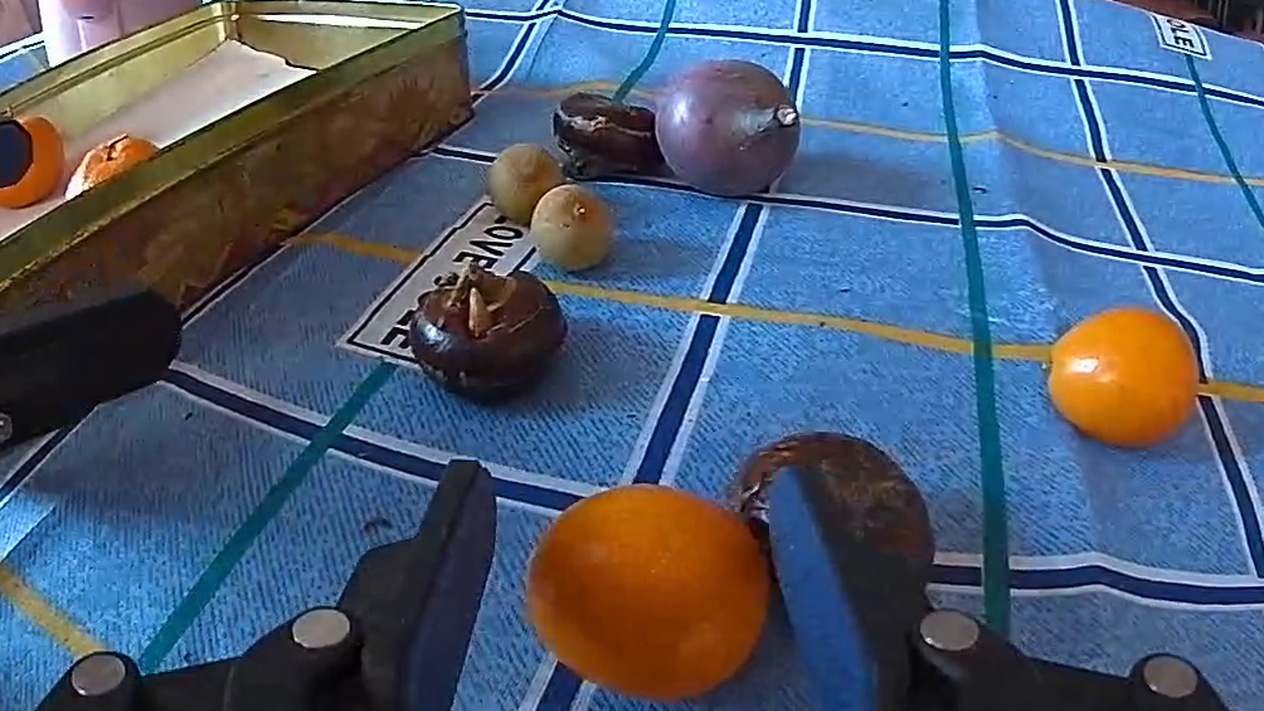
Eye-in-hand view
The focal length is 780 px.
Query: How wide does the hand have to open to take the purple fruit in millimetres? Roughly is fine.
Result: 50 mm.
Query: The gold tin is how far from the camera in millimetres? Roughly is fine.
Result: 216 mm.
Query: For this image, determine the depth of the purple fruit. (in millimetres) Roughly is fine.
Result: 255 mm.
